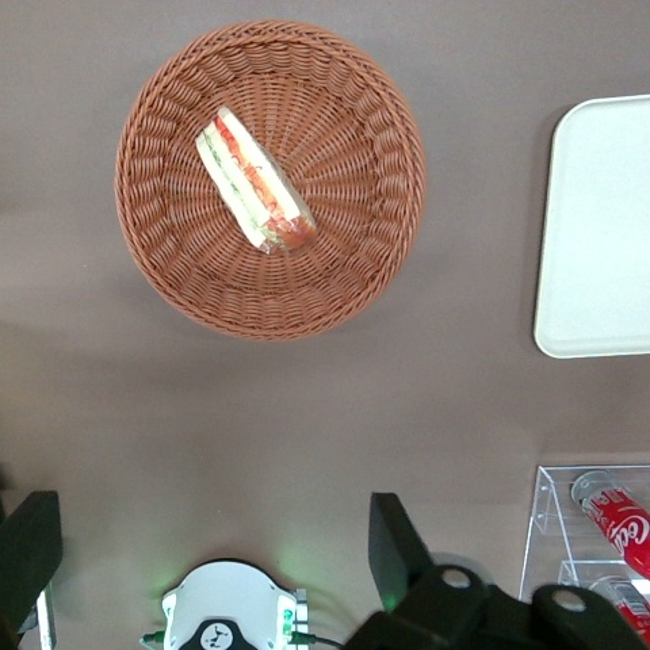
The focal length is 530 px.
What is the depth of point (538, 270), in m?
0.560
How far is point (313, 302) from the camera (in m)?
0.553
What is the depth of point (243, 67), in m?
0.490
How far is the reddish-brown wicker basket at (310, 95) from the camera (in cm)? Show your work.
Physical size: about 29.0 cm
Edge pixels: (115, 180), (424, 180)
Size in pixels = 424 - 115 = 309 px
Depth = focal length * physical size / size in pixels = 530 * 29.0 / 309 = 49.7 cm
